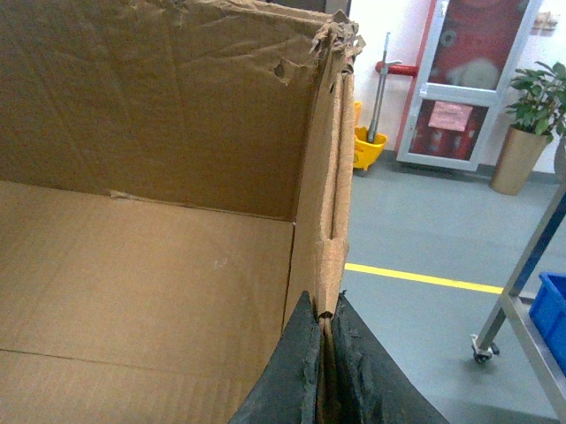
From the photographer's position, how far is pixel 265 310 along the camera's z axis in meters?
0.282

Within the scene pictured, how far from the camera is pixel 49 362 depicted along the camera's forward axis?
248 mm

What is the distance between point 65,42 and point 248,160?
140 mm

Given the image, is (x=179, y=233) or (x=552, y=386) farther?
(x=552, y=386)

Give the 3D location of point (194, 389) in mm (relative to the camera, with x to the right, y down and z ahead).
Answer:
(-65, 117, 243)

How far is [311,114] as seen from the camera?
240mm

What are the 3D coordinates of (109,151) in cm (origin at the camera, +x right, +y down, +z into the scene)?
(-14.9, -5.6, 29.5)

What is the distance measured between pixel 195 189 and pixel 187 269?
72 mm

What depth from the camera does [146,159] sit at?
0.976 feet

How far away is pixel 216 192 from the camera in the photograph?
320mm

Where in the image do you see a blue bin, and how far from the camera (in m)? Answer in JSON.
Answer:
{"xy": [549, 304], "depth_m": 1.007}

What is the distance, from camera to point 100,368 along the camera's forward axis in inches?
9.74

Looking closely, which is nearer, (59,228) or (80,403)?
(80,403)

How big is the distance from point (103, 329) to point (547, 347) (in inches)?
46.35

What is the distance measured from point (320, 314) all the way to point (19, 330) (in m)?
0.277

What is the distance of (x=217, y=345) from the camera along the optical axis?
26.3 centimetres

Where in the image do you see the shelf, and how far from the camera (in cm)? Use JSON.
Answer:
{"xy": [521, 283], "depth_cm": 111.5}

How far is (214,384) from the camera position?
24.5 cm

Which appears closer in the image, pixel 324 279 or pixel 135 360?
pixel 324 279
